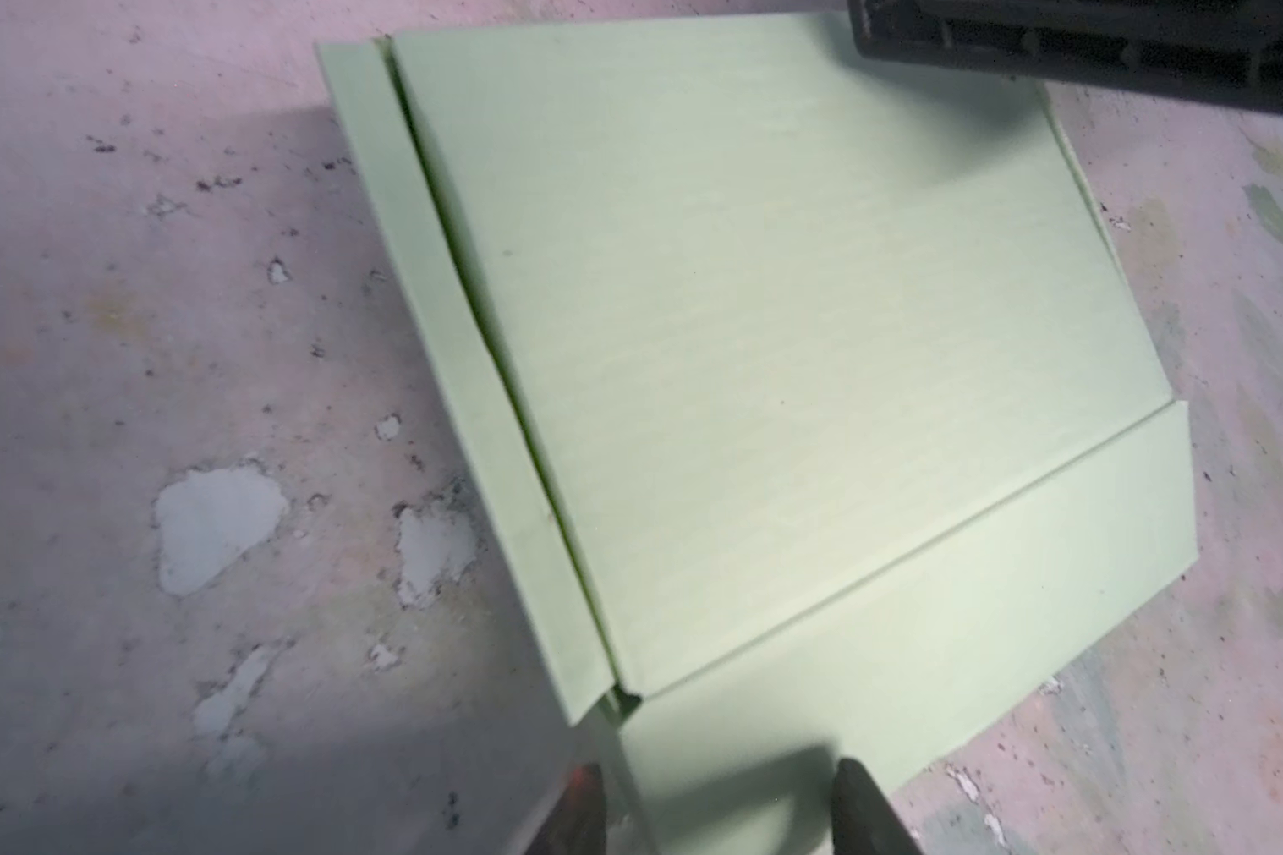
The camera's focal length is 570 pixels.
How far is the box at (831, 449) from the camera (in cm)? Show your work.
Real span ~ 14.3 cm
Edges: (667, 20), (946, 750)
Span in pixels = sqrt((946 - 667)**2 + (750 - 20)**2) = 781 px
Depth = focal length * real span / span in pixels = 570 * 14.3 / 781 = 10.4 cm
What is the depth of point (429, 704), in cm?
10.6
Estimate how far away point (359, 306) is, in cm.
11.8
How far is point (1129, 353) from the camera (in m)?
0.140
